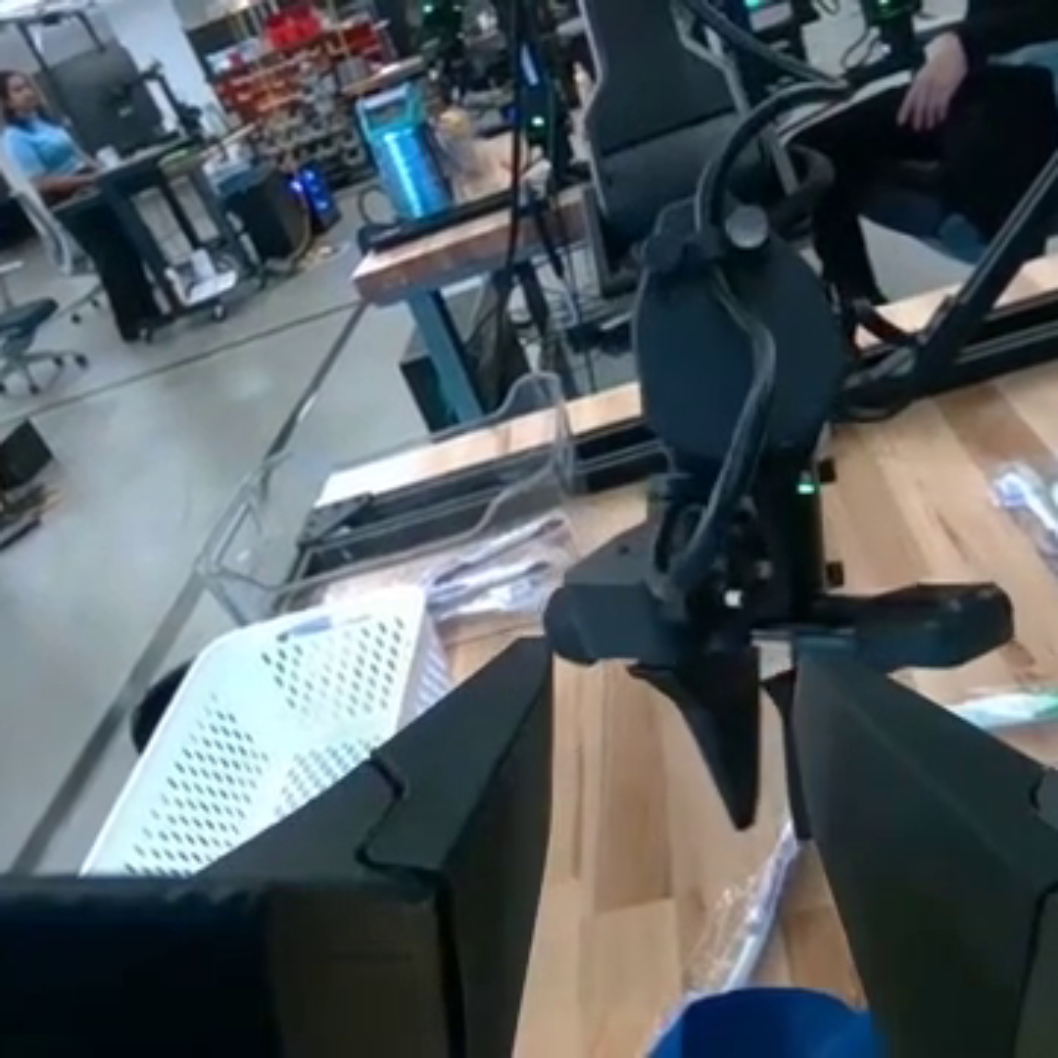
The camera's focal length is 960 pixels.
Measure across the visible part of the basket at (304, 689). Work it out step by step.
Real span ≈ 18.7 cm
Opposite edges: (103, 826), (426, 611)
Apparent span = √((426 − 103)² + (826 − 611)²) = 388 px
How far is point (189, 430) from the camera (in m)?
4.123
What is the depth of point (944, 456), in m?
0.628
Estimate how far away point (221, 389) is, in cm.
446.5
